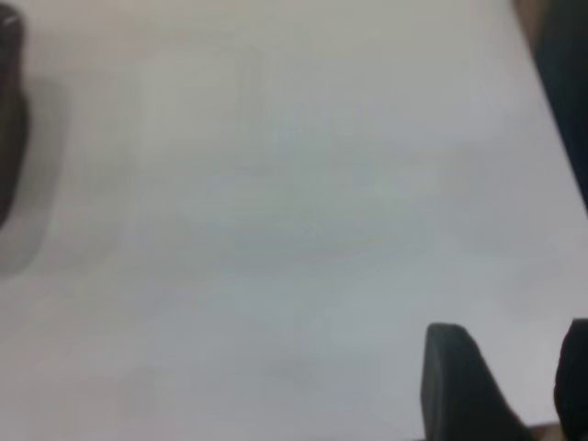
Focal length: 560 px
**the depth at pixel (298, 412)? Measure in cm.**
About 40 cm from the camera.

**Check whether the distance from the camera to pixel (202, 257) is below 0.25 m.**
no

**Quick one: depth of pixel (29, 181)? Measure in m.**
The depth is 0.49 m.

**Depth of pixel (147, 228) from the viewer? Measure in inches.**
Maybe 18 in.

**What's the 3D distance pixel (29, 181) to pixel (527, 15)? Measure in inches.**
The distance is about 20 in.

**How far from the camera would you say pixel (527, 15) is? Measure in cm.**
About 57 cm from the camera.

